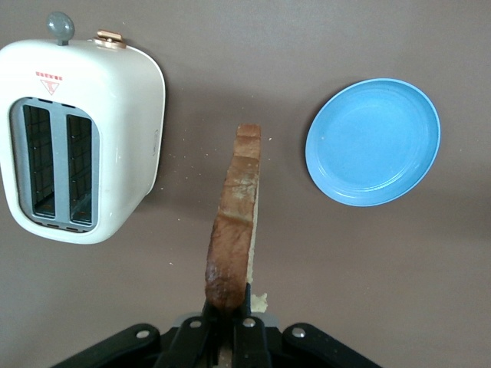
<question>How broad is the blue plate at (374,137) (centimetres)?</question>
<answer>About 19.7 cm across.</answer>
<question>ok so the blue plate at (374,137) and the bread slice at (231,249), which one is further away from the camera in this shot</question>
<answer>That would be the blue plate.</answer>
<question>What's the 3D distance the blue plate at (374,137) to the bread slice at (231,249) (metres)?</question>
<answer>Roughly 0.401 m.</answer>
